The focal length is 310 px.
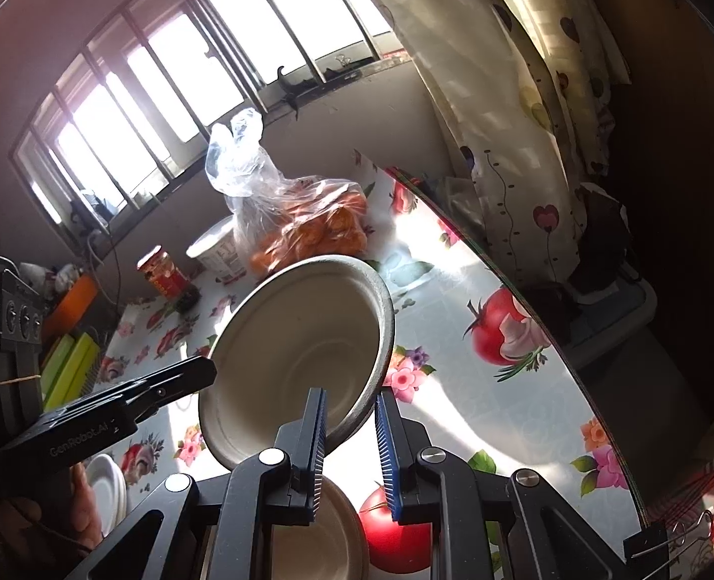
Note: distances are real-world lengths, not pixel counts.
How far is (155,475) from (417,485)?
369 millimetres

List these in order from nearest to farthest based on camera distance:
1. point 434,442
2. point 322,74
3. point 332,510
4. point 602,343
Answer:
point 332,510 < point 434,442 < point 602,343 < point 322,74

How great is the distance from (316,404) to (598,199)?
0.659 meters

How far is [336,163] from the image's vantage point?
0.644 meters

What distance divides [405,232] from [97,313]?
3.001 ft

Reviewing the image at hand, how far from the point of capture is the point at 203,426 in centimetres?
14.6

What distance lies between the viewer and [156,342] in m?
0.524

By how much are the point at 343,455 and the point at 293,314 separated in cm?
11.4

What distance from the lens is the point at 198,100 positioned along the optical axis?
0.600 metres

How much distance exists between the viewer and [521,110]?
0.324 m

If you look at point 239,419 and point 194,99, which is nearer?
point 239,419

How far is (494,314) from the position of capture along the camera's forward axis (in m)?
0.238

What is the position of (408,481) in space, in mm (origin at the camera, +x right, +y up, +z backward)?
(14, -50, -69)

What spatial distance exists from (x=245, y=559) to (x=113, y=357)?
75.8cm

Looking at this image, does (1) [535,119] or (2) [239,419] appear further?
(1) [535,119]

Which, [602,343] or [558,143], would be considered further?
[602,343]

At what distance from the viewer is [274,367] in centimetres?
19.6

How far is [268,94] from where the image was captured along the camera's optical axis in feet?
1.972

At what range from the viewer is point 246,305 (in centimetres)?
19.9

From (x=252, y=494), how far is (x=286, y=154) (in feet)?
2.232

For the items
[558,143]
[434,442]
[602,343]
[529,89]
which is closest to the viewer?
[434,442]

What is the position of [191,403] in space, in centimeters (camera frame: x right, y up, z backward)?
(-21.1, -14.2, -33.5)

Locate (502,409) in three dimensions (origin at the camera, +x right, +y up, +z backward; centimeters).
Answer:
(10.1, -8.0, -18.5)
